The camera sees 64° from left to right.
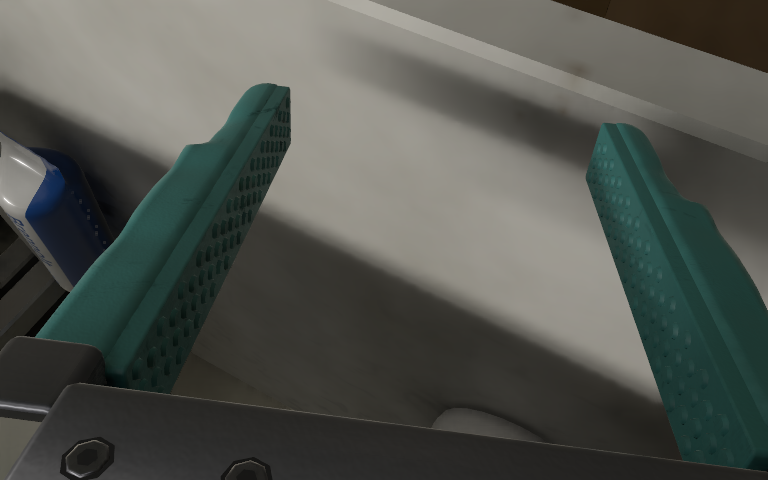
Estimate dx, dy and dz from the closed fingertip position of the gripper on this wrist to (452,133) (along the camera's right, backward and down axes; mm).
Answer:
(9, -49, -8)

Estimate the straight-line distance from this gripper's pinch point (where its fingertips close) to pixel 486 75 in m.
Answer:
0.035

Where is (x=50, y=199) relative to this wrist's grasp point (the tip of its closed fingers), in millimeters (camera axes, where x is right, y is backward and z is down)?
(-224, -219, 3)

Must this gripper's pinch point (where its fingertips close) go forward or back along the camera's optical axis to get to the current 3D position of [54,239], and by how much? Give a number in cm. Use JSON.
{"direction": "forward", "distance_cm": 25.0}

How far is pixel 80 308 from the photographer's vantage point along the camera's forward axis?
8.8 centimetres

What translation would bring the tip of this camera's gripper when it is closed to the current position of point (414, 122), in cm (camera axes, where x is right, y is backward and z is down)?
(-0.4, -5.5, -1.3)

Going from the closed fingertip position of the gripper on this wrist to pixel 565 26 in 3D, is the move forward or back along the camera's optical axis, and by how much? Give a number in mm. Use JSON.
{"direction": "forward", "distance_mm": 22}

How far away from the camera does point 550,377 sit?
31.8 centimetres

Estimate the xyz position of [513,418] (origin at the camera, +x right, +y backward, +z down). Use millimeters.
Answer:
(81, -384, 111)

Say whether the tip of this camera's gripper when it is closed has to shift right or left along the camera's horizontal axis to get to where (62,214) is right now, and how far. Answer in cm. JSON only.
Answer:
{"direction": "left", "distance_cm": 22.4}

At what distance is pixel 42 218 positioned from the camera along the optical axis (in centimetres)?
39.1

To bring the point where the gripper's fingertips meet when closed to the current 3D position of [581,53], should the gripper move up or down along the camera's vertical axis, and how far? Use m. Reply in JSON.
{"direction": "up", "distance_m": 0.026}

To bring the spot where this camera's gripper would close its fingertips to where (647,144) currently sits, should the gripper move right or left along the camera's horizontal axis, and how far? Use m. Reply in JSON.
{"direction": "right", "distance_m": 0.048}

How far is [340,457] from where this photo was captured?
0.060m

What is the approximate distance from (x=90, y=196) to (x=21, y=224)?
46 mm

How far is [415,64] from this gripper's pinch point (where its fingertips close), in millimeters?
44

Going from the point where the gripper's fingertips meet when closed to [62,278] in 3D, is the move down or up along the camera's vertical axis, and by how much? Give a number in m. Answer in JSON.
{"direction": "down", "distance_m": 0.058}

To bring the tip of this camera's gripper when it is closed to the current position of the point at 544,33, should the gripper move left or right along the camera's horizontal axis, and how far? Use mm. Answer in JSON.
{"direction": "right", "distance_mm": 33}

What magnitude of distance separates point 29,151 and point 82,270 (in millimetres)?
118
